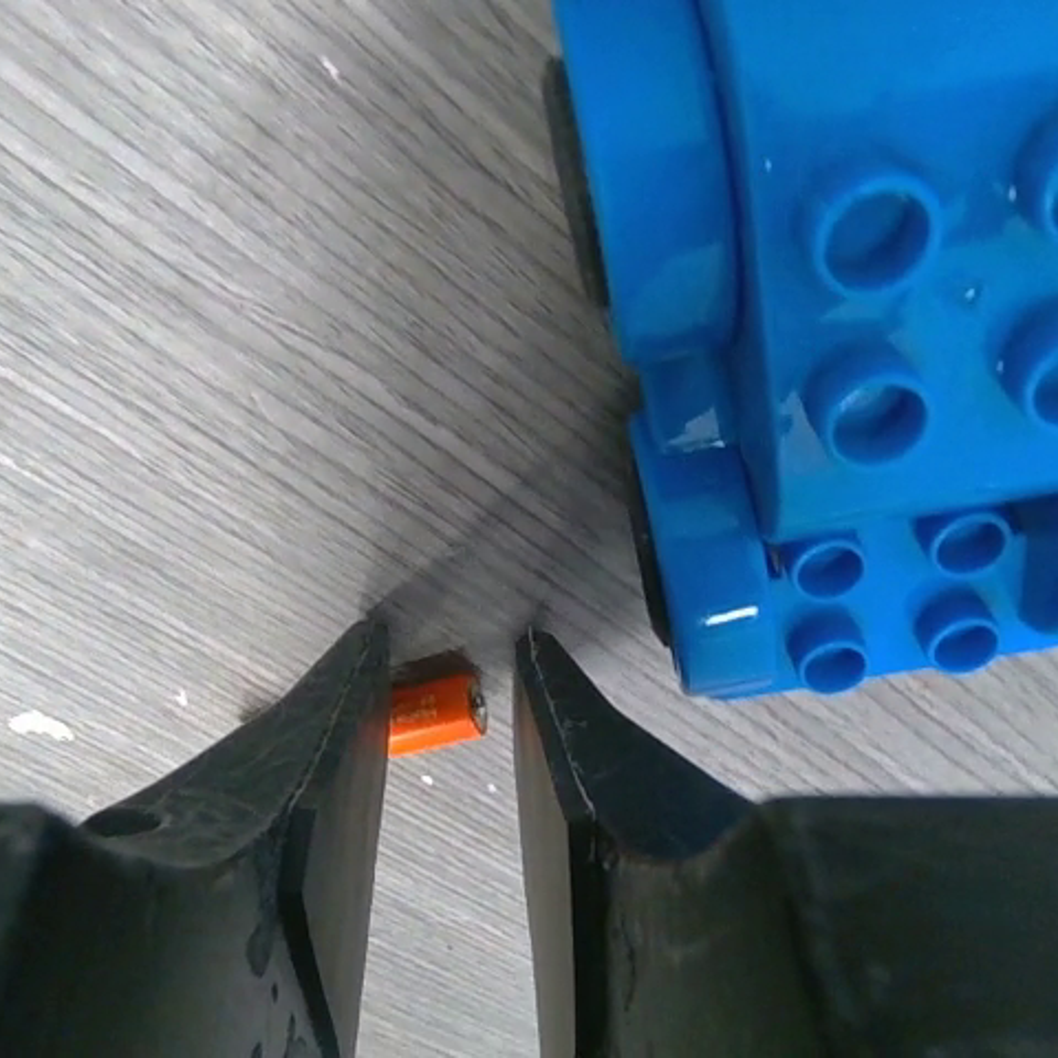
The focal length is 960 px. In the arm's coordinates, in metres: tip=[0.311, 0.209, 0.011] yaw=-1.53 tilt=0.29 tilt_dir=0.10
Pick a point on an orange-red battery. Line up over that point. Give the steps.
Orange-red battery: pixel (439, 717)
Going straight down, the gripper lands at: (448, 636)
Offset right in the picture: about -0.001 m
Offset up in the picture: about -0.011 m
Picture right, in the arm's axes = (cos(yaw), sin(yaw)) = (cos(-1.53), sin(-1.53)) = (0.041, -0.999)
Picture up, in the arm's axes = (-sin(yaw), cos(yaw)) = (0.999, 0.041)
Move = offset right * picture right + offset up * picture up = -0.001 * (0.041, -0.999) + (-0.011) * (0.999, 0.041) = (-0.011, 0.001) m
New position = tip + move = (0.311, 0.209) + (-0.011, 0.001) = (0.300, 0.210) m
Length of the move = sqrt((-0.011)^2 + 0.001^2) = 0.011 m
Lined up before the move (within 0.02 m)? 0.011 < 0.02, so yes
